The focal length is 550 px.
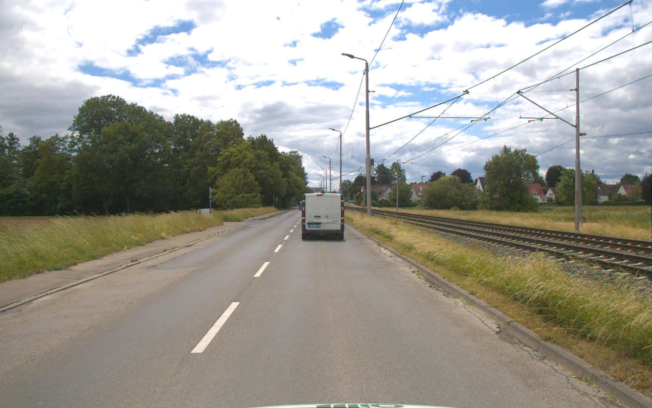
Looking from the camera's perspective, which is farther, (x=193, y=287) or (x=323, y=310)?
(x=193, y=287)

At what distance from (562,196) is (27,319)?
173ft

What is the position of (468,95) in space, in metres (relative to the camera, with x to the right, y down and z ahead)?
(7.42, -5.45, 29.73)

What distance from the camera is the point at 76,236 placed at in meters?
16.9

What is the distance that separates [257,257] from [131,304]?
24.4ft

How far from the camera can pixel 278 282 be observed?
10.9 m

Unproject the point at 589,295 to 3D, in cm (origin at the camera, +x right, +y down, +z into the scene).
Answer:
(282, 98, 600)

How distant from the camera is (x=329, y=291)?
389 inches

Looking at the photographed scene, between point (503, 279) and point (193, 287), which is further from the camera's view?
point (193, 287)

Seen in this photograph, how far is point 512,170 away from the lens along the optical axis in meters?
74.9

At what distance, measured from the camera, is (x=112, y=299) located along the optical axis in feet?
31.3

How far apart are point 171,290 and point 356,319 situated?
175 inches

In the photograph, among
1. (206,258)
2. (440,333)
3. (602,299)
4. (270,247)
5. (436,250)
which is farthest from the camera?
(270,247)

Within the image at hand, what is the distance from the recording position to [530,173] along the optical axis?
246ft

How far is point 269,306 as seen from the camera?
8.31 m

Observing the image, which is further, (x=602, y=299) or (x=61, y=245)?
(x=61, y=245)

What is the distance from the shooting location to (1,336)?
6.99 metres

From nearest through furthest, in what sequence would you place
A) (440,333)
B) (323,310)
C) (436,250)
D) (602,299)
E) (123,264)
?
(602,299) → (440,333) → (323,310) → (436,250) → (123,264)

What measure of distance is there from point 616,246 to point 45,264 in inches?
718

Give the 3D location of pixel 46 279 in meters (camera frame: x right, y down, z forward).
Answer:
(-6.28, 1.64, 12.05)

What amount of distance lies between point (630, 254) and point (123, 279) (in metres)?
13.6

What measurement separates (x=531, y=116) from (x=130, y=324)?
2657 cm

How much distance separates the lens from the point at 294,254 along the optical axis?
55.3 feet
